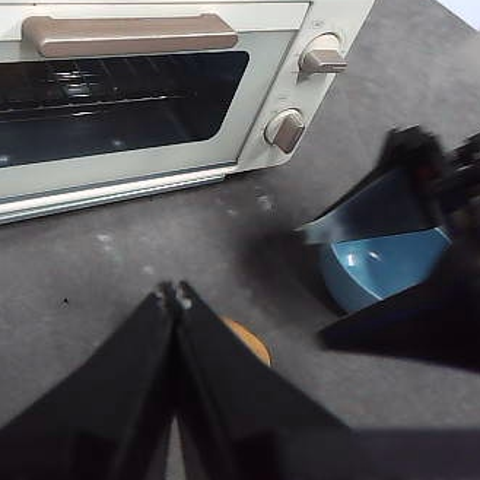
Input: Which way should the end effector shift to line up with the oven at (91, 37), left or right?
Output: left
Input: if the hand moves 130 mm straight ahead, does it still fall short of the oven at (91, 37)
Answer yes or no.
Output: yes
